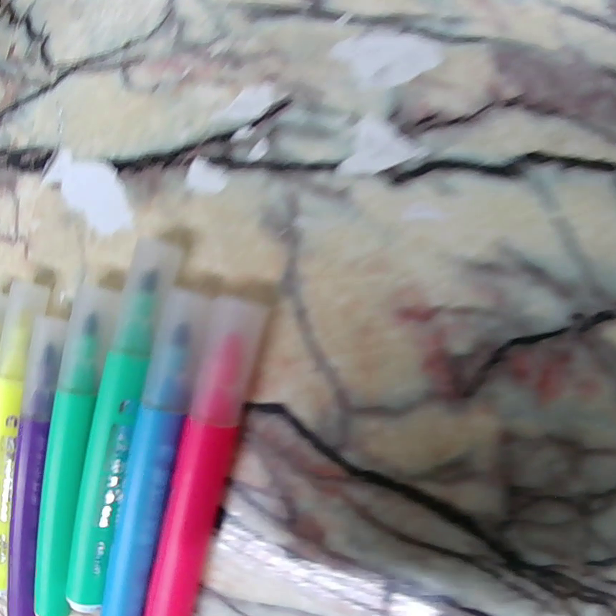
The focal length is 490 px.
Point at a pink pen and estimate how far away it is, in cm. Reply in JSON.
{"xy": [237, 321], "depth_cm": 13.4}
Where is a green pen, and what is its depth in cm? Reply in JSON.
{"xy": [154, 268], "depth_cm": 14.6}
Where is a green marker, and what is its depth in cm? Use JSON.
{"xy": [94, 314], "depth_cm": 14.9}
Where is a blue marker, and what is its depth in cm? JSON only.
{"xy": [179, 337], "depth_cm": 13.8}
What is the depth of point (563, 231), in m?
0.116
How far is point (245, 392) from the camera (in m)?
0.142
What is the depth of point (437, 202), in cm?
12.7
